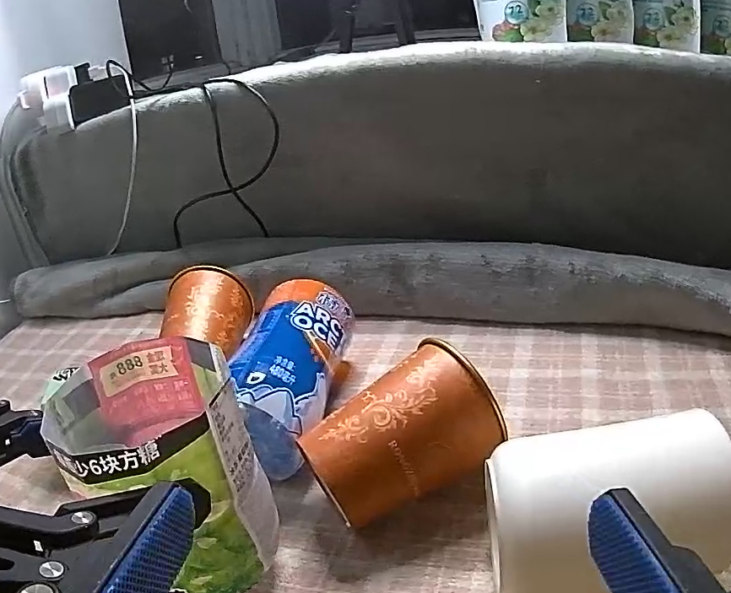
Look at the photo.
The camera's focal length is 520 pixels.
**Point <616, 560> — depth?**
9.0 centimetres or so.

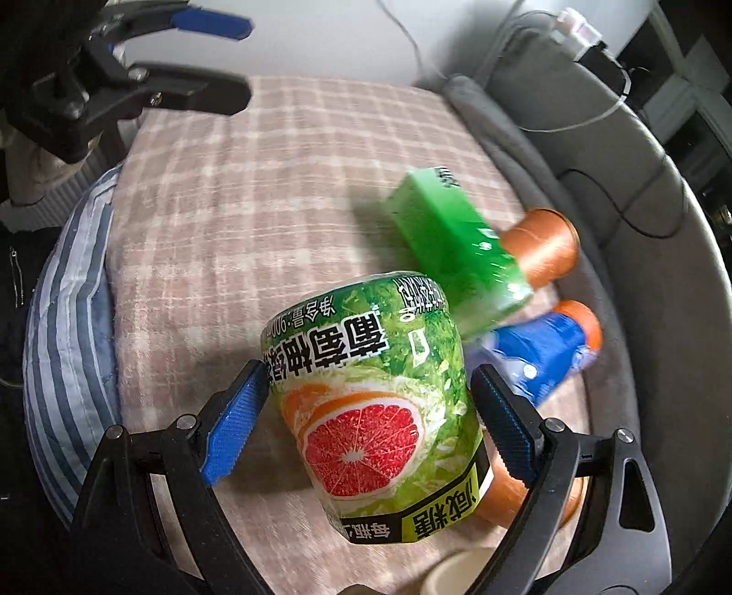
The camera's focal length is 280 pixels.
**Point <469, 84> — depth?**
33.8 centimetres or so.

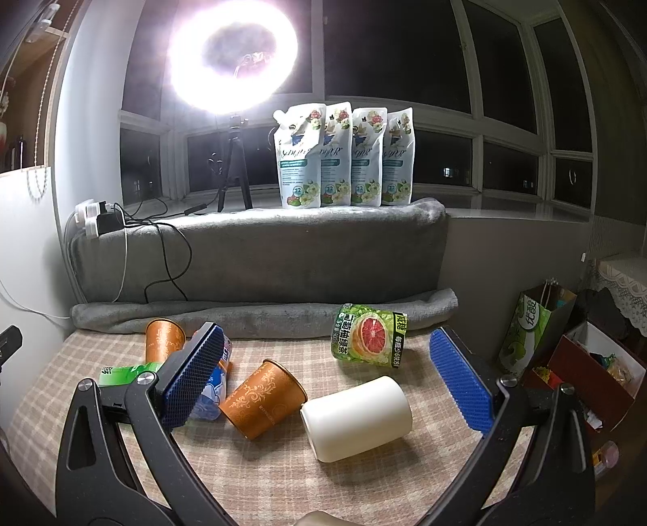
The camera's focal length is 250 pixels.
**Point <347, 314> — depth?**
33.1 centimetres or so.

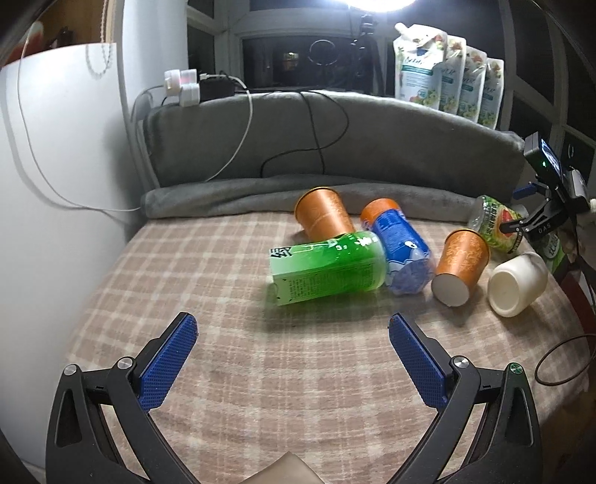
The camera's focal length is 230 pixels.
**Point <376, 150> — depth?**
35.7 centimetres or so.

